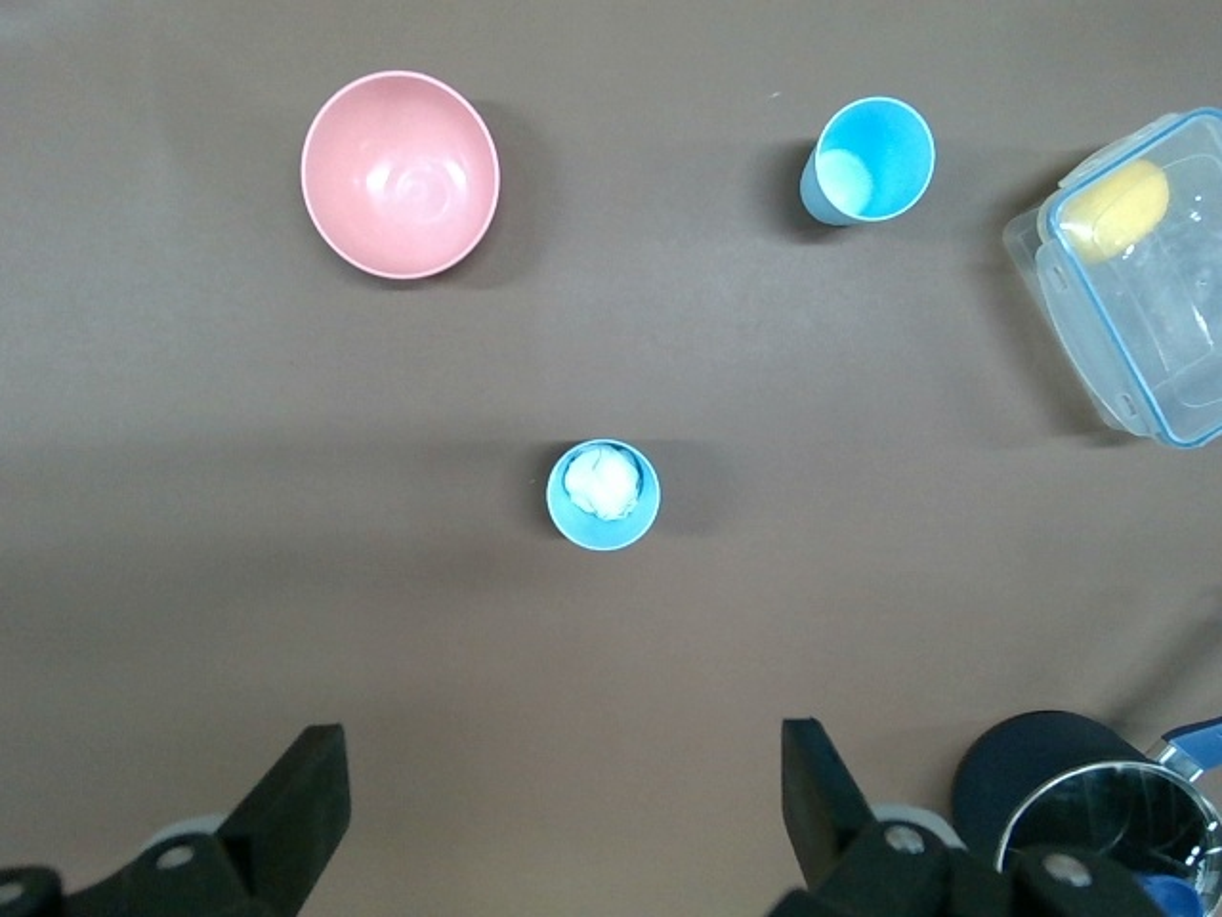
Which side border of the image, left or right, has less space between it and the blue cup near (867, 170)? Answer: right
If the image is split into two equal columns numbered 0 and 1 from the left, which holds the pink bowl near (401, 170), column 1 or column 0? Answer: column 0
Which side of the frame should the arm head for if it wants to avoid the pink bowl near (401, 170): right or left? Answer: right
